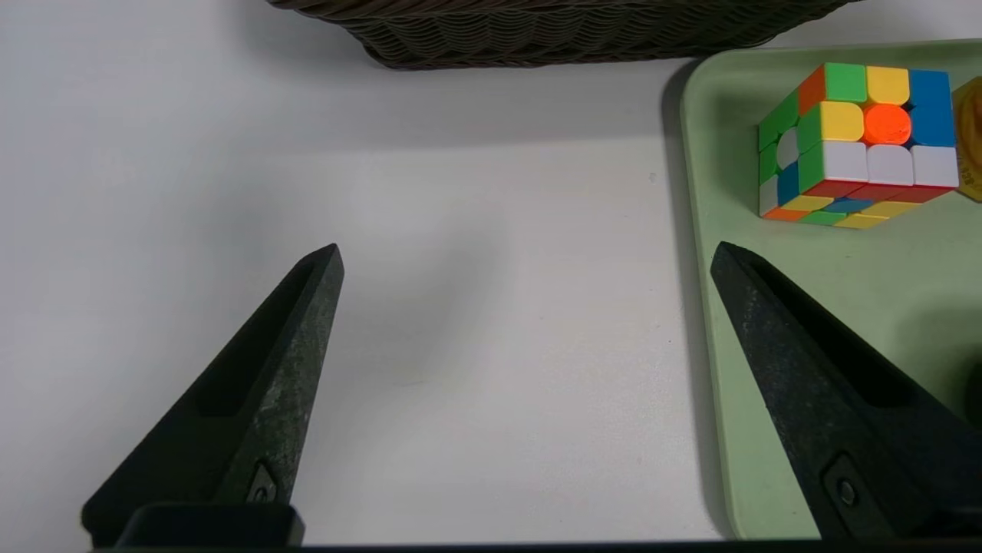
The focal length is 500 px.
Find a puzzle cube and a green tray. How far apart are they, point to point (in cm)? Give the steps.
Puzzle cube: at (857, 133), depth ~ 21.1 cm
Green tray: at (891, 273), depth ~ 25.5 cm
Difference in the image plane ~ 7.9 cm
Depth difference = 25.5 - 21.1 = 4.4 cm
Total distance = sqrt(difference in the image plane**2 + depth difference**2) = sqrt(7.9**2 + 4.4**2) = 9.0 cm
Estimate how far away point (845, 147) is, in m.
0.210
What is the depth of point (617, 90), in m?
0.282
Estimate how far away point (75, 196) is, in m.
0.281
